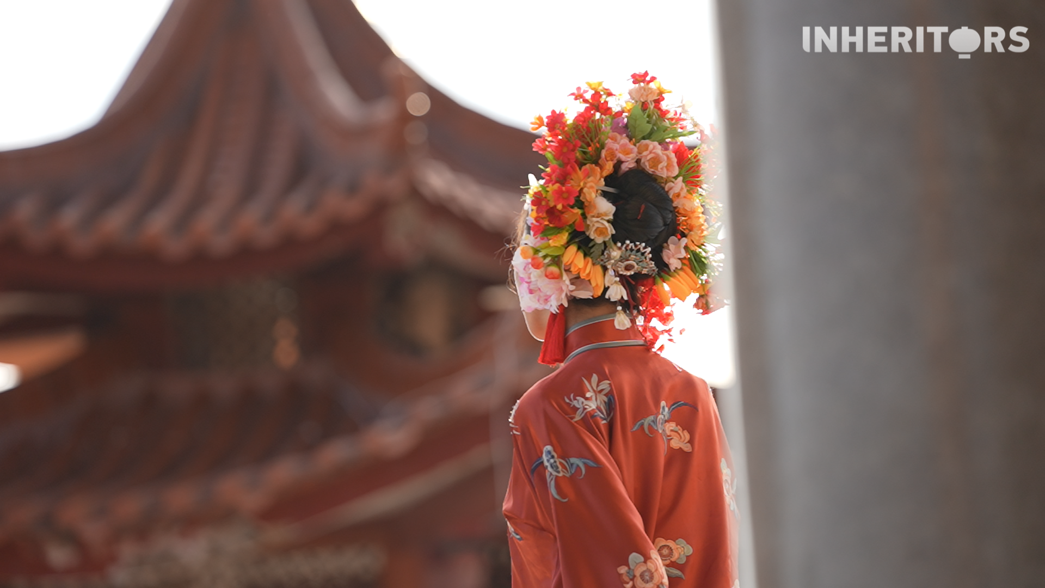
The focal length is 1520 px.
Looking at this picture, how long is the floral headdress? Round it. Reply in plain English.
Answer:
About 0.4 metres, I think.
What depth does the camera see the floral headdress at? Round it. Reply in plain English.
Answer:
The floral headdress sits about 1.9 metres away.
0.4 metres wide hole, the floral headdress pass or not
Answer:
yep
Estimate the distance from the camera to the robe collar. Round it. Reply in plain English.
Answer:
Maybe 1.9 metres.
